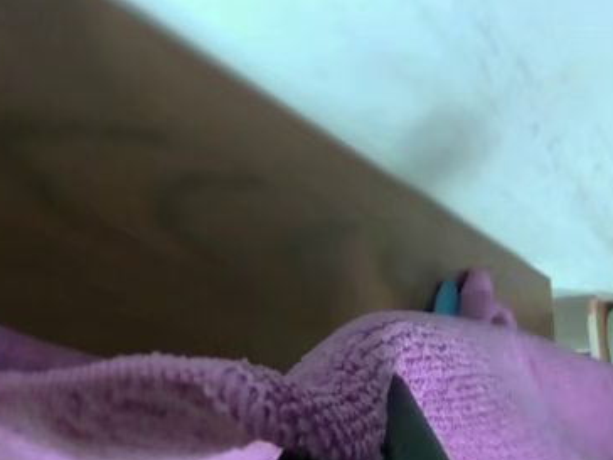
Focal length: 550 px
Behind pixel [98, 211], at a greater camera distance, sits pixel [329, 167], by 17 cm.
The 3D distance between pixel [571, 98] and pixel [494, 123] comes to 7 cm.
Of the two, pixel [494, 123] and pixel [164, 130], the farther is pixel [494, 123].
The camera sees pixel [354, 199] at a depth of 48 cm.
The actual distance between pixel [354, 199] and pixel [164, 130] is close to 20 cm.
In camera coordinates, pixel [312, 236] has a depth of 43 cm.
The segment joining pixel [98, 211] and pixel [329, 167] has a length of 21 cm.
